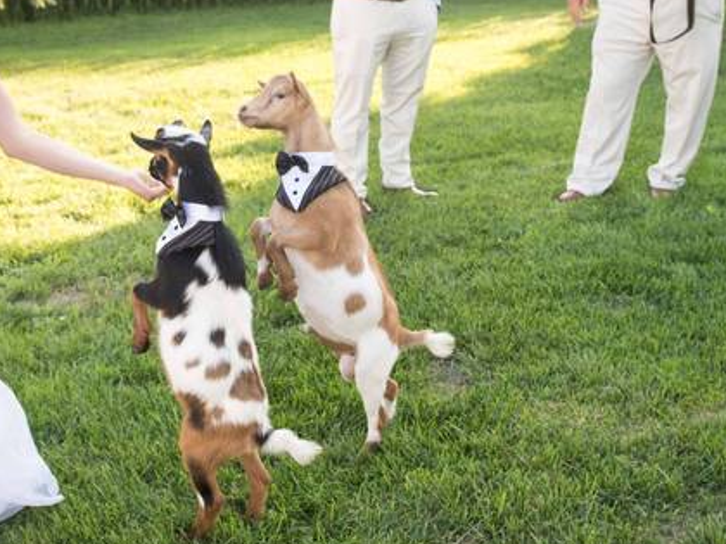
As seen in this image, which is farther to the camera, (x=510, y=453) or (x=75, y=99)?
(x=75, y=99)

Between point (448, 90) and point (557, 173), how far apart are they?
10.2ft

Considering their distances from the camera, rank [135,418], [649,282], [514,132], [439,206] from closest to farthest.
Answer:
[135,418]
[649,282]
[439,206]
[514,132]

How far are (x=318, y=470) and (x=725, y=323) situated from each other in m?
2.30

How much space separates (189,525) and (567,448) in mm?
1485

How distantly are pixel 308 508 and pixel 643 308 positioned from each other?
7.57 feet

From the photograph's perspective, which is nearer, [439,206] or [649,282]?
[649,282]

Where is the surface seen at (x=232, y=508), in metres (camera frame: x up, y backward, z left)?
(-0.85, -3.46, 0.48)

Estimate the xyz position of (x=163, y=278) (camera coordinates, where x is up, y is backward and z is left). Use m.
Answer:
(-0.02, -2.95, 0.64)

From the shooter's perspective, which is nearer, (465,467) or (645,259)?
(465,467)

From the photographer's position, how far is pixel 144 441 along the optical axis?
3.81 meters

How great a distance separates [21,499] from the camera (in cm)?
336

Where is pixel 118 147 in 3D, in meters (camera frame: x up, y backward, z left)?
(1.08, -7.87, 2.12)

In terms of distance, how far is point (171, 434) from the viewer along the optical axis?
3882 millimetres

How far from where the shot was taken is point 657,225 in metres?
6.08

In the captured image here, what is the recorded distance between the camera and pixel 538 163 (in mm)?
7471

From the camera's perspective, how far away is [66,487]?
3.57 metres

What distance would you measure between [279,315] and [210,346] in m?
2.01

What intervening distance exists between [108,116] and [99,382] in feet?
17.3

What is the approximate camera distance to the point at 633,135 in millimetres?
8142

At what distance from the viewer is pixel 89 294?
17.4ft

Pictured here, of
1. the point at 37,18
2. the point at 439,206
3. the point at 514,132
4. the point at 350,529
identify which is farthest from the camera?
the point at 37,18

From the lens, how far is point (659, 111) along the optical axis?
29.2 feet
